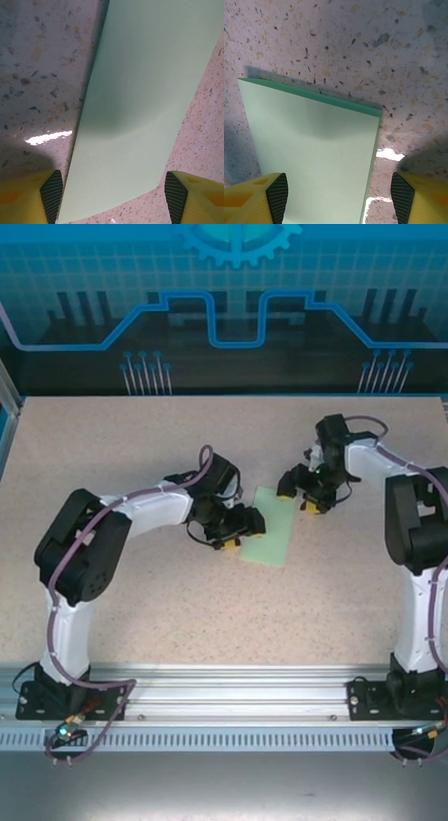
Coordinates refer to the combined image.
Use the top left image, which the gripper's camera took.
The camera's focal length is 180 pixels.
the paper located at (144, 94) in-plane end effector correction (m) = 0.018 right and 0.032 up
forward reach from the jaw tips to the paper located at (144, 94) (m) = 0.037
